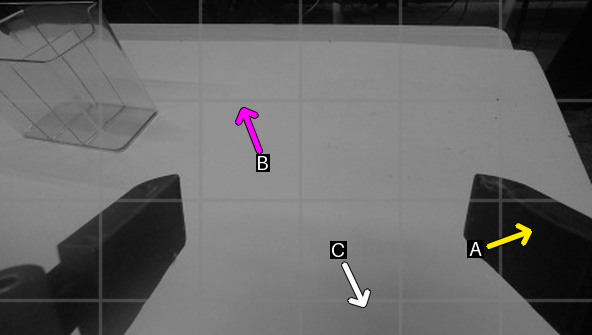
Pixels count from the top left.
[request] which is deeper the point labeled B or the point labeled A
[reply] point labeled B
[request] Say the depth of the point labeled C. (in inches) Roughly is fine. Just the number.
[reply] 6
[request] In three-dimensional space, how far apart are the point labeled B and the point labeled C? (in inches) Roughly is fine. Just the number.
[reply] 8
